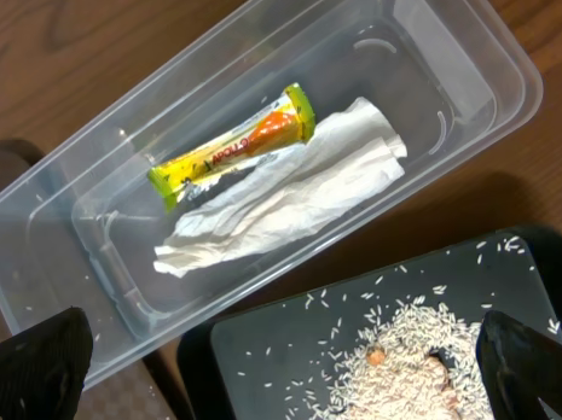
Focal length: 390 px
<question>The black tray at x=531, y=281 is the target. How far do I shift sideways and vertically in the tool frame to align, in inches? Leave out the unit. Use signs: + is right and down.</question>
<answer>+6.8, +3.6</answer>
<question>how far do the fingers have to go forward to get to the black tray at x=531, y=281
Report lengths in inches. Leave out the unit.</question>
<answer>5.9</answer>
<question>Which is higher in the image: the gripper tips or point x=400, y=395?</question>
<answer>the gripper tips</answer>
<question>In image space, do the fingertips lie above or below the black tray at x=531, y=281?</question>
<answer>below</answer>
